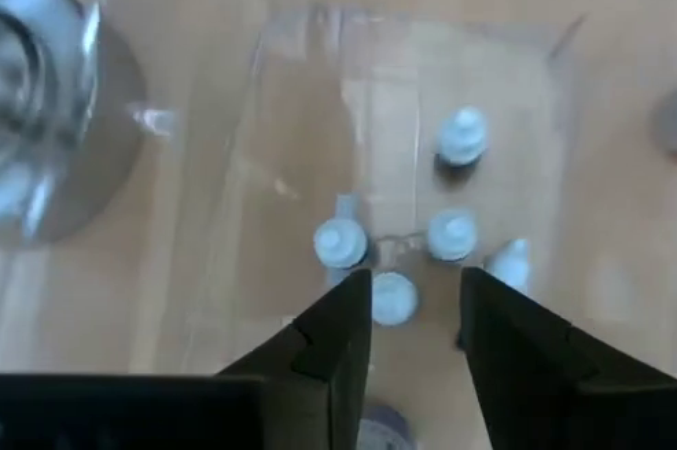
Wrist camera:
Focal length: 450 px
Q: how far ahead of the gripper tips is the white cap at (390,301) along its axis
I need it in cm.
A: 2.9 centimetres
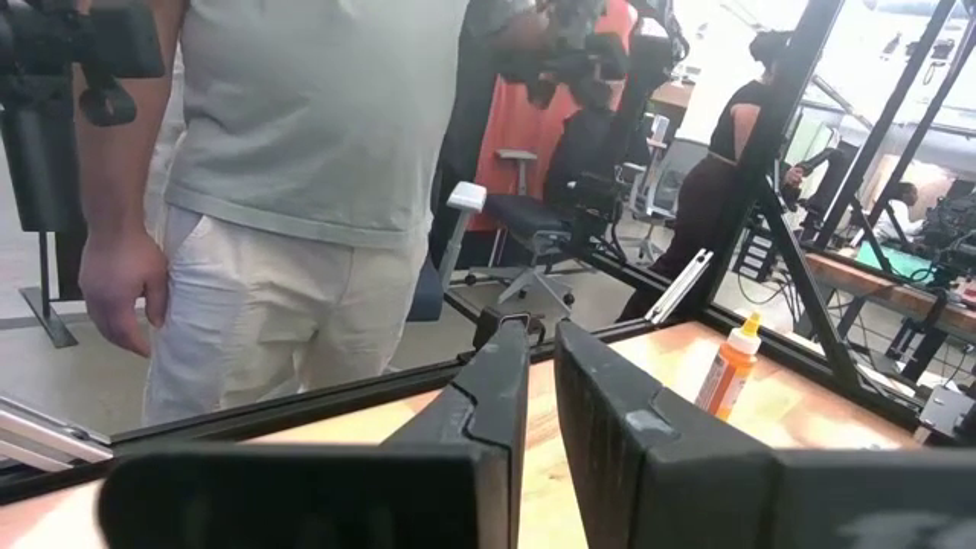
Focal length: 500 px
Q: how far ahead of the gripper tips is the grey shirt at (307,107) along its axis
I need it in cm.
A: 36.9 centimetres
